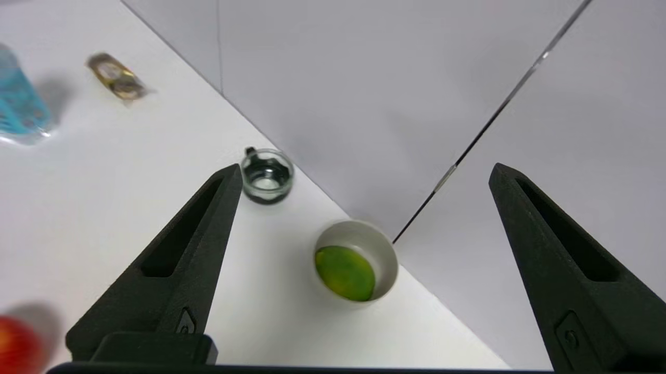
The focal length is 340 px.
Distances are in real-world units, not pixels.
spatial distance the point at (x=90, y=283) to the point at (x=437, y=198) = 42.6 centimeters.
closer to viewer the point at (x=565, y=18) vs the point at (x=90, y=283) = The point at (x=565, y=18).
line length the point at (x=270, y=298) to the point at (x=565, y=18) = 41.9 centimeters.
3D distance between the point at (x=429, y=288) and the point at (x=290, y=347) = 22.6 centimeters.
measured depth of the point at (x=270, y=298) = 44.8 centimeters.
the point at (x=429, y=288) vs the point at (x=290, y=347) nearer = The point at (x=290, y=347).
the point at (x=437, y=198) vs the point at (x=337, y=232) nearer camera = The point at (x=437, y=198).
